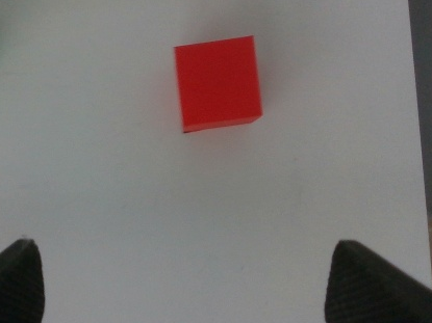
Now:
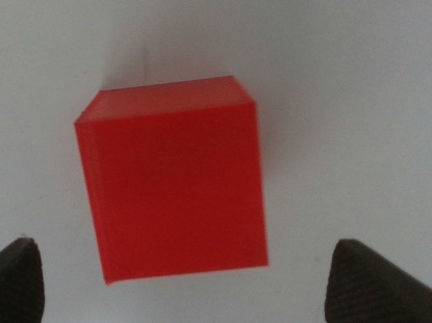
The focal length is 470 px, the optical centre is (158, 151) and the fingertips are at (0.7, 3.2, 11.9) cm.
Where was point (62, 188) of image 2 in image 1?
[155, 116]
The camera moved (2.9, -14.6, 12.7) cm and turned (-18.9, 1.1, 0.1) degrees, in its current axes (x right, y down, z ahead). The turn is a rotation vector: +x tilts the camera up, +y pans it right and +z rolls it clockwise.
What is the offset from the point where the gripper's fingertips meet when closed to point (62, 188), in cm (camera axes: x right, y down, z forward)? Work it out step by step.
Same point in image 1: (155, 116)
Lens distortion: small
Corrected for the turn = (155, 116) rotated by (18.9, -1.1, -0.1) degrees = (145, -50)
Parallax in y = -50 - 188 = -238 px
Pixels from centre = -50 - 151 = -201 px
Depth = (focal length · move down - pixels from centre · move ahead) / parallax = (470 · (-14.6) - (-201) · 12.7) / (-238) = (-6862 - (-2552.7)) / (-238) = -4309.3 / (-238) = 18.1 cm
Right of the camera = (x - centre x) · depth / focal length = (62 - 158) · 18.1 / 470 = -3.7 cm
Down from the camera = (y - centre y) · depth / focal length = (188 - 151) · 18.1 / 470 = 1.4 cm
Offset = (right, down, depth) - fingertips = (-3.7, 1.4, 18.1) - (0.7, 3.2, 11.9) = (-4.4, -1.8, 6.2) cm
Would closing now pinch that exact spot? no
